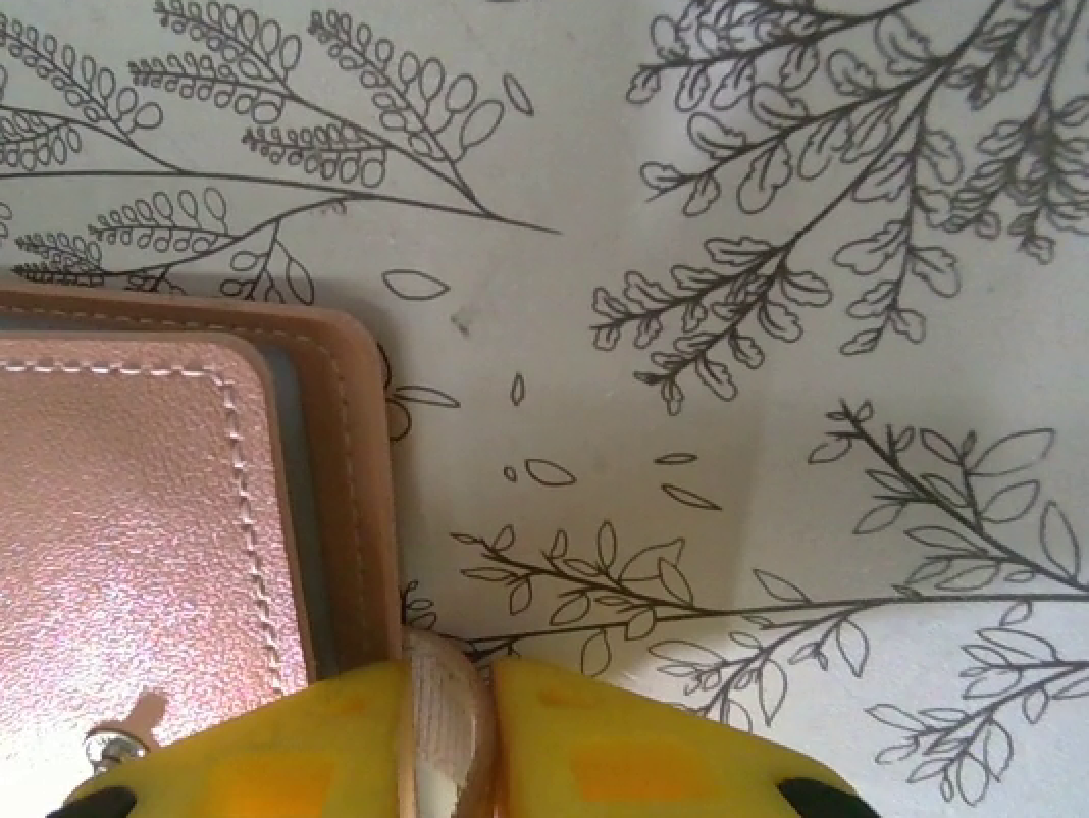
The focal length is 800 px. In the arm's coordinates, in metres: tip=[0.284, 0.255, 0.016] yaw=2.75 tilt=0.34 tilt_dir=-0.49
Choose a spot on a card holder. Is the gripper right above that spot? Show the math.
Card holder: at (52, 539)
Where the gripper would land: (455, 690)
Gap right in the picture ≈ -0.039 m
Gap up in the picture ≈ 0.024 m
Picture right, in the arm's axes = (cos(yaw), sin(yaw)) = (cos(2.75), sin(2.75)) = (-0.924, 0.382)
Picture up, in the arm's axes = (-sin(yaw), cos(yaw)) = (-0.382, -0.924)
Move = gap right × picture right + gap up × picture up = -0.039 × (-0.924, 0.382) + 0.024 × (-0.382, -0.924) = (0.027, -0.037) m
New position = tip + move = (0.284, 0.255) + (0.027, -0.037) = (0.311, 0.218) m
Distance to move = √(0.027² + (-0.037)²) = 0.046 m
Lined up (within 0.02 m)? 0.046 ≥ 0.02, so no
